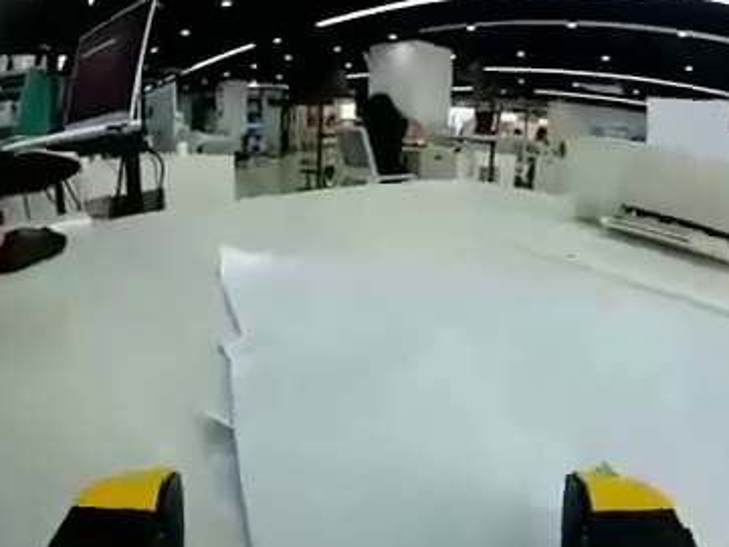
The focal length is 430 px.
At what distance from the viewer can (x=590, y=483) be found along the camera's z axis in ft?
0.277

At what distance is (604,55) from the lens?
15.431ft

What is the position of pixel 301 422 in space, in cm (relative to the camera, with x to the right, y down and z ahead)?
(-2.5, 5.9, 16.0)

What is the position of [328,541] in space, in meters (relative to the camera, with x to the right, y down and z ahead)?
(-0.011, 0.078, 0.106)

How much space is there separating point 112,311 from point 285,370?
0.144 metres

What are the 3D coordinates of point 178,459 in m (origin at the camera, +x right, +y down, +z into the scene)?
(-0.068, 0.067, 0.134)

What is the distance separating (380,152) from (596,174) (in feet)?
7.943

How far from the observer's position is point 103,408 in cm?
15.5

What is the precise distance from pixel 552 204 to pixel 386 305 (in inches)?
27.03

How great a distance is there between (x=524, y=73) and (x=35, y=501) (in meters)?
6.111

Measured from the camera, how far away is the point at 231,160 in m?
2.077

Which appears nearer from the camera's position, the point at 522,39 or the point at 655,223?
the point at 655,223

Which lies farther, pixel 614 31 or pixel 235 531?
pixel 614 31

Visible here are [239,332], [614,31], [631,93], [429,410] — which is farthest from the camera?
[631,93]

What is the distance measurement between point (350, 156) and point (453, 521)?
3.107 m

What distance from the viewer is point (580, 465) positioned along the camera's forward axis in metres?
0.134

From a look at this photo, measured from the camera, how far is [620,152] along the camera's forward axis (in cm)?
56.8

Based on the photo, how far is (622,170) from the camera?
58.3cm

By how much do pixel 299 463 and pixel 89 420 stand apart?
95 millimetres

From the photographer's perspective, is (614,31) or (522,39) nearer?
(614,31)

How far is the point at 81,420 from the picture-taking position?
0.145 meters

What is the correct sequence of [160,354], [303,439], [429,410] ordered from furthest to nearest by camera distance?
[160,354] → [429,410] → [303,439]

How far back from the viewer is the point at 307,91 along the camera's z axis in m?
4.751
